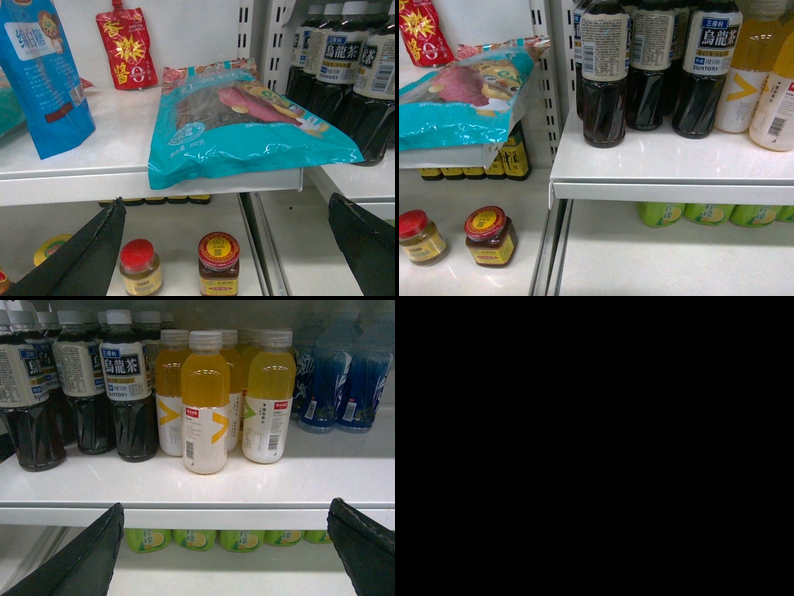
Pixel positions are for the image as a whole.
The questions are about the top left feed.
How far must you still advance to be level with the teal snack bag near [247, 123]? 0.163 m
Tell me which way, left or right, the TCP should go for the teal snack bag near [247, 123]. right
